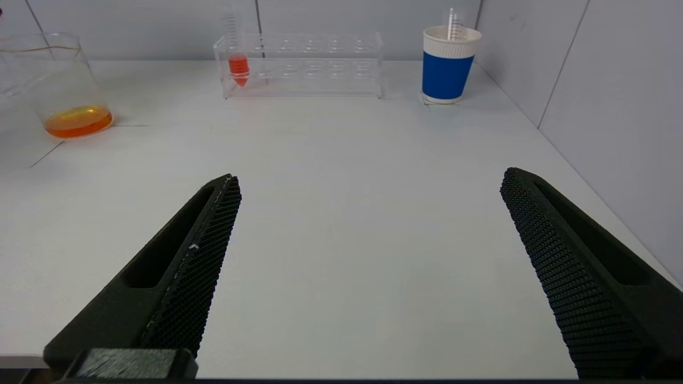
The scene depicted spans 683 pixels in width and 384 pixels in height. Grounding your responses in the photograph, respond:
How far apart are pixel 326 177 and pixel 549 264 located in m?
0.279

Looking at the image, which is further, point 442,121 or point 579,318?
point 442,121

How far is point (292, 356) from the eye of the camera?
0.214 m

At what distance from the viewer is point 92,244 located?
286mm

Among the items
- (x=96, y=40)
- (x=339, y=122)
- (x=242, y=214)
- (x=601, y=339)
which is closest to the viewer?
(x=601, y=339)

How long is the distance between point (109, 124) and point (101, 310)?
0.471 meters

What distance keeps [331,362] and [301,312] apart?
4.0 centimetres

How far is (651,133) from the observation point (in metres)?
0.281

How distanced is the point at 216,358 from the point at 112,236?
158 millimetres

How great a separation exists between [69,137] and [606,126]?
1.941ft

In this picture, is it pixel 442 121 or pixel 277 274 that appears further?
pixel 442 121

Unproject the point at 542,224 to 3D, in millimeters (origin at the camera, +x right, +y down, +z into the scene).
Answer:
(57, 8, 99)

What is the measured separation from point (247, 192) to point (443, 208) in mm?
188

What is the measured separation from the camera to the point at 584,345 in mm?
80

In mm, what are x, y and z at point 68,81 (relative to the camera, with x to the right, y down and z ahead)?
(-315, -131, 392)

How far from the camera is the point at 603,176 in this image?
335 millimetres

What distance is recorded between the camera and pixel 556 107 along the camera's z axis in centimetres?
40.7

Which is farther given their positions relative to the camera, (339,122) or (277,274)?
(339,122)

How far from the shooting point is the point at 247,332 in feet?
0.741

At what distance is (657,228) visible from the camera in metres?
0.277

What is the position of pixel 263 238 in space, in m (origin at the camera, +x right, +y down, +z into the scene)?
(-0.068, 0.035, 0.293)

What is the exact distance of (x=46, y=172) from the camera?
1.206 ft

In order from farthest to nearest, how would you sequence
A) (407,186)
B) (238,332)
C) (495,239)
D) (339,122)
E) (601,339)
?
(339,122) > (407,186) > (495,239) > (238,332) > (601,339)
